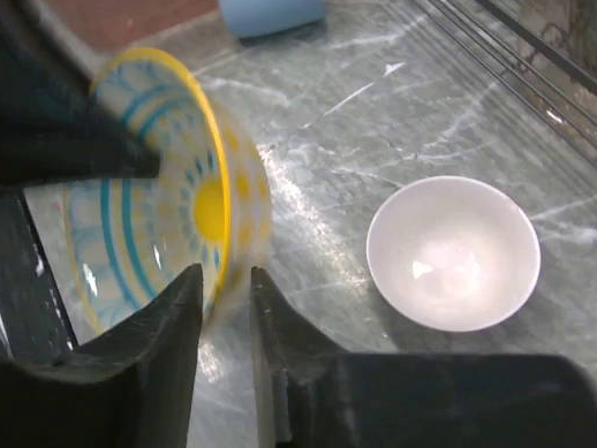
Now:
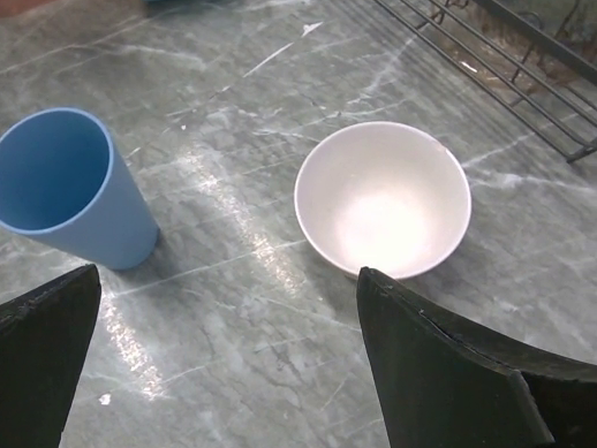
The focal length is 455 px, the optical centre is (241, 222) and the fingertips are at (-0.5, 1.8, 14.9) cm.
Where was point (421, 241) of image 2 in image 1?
[488, 293]
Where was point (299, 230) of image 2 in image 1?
[368, 271]
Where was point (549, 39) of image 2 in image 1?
out of view
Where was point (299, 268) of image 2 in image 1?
[366, 305]
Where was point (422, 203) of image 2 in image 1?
[492, 256]
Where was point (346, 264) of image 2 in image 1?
[411, 309]
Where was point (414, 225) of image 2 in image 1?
[482, 276]
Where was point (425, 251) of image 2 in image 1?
[492, 304]
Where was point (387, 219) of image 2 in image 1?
[456, 267]
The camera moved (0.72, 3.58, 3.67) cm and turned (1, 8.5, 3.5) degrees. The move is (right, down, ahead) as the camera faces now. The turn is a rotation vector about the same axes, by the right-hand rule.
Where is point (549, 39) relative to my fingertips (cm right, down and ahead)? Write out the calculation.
In image 1: out of view, so can't triangulate
Depth ≈ 27.3 cm
Right of the camera ≈ 18.7 cm
Down from the camera ≈ -11.1 cm
Offset = (right, down, depth) - fingertips = (18.7, -11.1, 27.3) - (-0.5, 1.8, 14.9) = (19.2, -12.9, 12.4) cm
Between the fingers? no
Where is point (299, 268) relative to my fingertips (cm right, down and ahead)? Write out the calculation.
In image 1: (366, 305)
Lens distortion: small
Without the rotation = (366, 305) rotated by (-1, -8.5, -3.5) degrees = (301, 305)
Disparity in y = 305 - 268 = 37 px
Pixels from centre = 305 - 222 = 83 px
Depth = (focal length · move down - pixels from centre · move ahead) / disparity = (455 · 3.58 - 83 · 3.67) / 37 = (1628.9 - 304.61) / 37 = 1324.29 / 37 = 35.8 cm
Right of the camera = (x - centre x) · depth / focal length = (299 - 241) · 35.8 / 455 = 4.6 cm
Down from the camera = (y - centre y) · depth / focal length = (268 - 222) · 35.8 / 455 = 3.6 cm
Offset = (right, down, depth) - fingertips = (4.6, 3.6, 35.8) - (-0.5, 1.8, 14.9) = (5.1, 1.8, 20.9) cm
Between the fingers? no
